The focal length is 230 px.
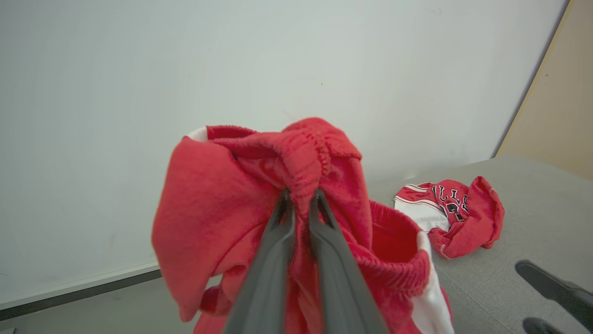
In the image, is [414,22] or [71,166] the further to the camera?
[414,22]

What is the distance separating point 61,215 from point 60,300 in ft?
0.946

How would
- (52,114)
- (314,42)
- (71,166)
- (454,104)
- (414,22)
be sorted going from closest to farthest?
(52,114) < (71,166) < (314,42) < (414,22) < (454,104)

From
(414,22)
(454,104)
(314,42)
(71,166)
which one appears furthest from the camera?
(454,104)

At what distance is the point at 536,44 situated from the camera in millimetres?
1089

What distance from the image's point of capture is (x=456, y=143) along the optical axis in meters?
1.186

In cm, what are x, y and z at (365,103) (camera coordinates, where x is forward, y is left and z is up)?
(78.1, -23.8, 25.5)

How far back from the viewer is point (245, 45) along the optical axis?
0.535m

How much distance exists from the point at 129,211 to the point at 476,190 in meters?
0.879

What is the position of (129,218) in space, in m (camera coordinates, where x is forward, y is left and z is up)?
(0.594, 0.453, -0.114)

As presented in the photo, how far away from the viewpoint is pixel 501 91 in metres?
1.146

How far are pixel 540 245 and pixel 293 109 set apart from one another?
0.679m

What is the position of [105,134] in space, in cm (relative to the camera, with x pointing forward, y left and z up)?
(48.7, 42.7, 9.3)

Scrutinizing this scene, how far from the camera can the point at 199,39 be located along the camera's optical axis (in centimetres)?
48.8

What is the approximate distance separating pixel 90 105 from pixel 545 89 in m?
1.824

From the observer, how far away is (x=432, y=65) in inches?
32.84

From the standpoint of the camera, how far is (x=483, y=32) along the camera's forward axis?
0.867 meters

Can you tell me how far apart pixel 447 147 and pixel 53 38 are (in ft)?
4.785

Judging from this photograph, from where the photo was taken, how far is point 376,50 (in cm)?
70.1

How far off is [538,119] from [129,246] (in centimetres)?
187.9

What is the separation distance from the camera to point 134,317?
1.984 feet

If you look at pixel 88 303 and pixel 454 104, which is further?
pixel 454 104

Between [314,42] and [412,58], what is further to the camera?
[412,58]
